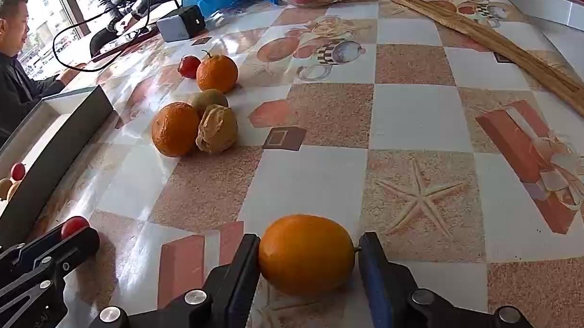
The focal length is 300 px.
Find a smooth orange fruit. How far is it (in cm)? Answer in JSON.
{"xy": [307, 253], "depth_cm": 10.1}
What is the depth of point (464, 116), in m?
0.169
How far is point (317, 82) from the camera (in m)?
0.220
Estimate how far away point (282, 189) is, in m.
0.158
